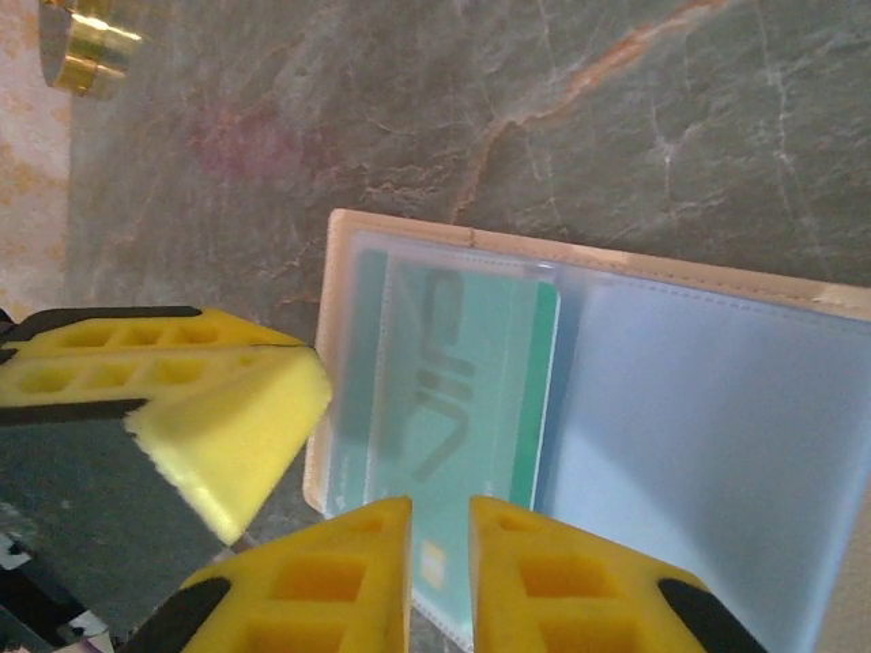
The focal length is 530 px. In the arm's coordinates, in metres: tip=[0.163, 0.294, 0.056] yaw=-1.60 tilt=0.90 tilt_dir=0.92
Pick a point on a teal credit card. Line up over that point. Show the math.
Teal credit card: pixel (470, 369)
Spot straight below the gripper: (565, 479)
Error right in the picture ≈ -0.028 m
Error up in the picture ≈ 0.024 m
Picture right, in the arm's axes = (cos(yaw), sin(yaw)) = (cos(-1.60), sin(-1.60)) = (-0.029, -1.000)
Picture up, in the arm's axes = (-sin(yaw), cos(yaw)) = (1.000, -0.029)
Move = error right × picture right + error up × picture up = -0.028 × (-0.029, -1.000) + 0.024 × (1.000, -0.029) = (0.025, 0.027) m
Goal = tip + move = (0.163, 0.294) + (0.025, 0.027) = (0.188, 0.321) m
Distance to move = √(0.025² + 0.027²) = 0.037 m
Lined up to begin with (within 0.02 m)? 0.037 ≥ 0.02, so no
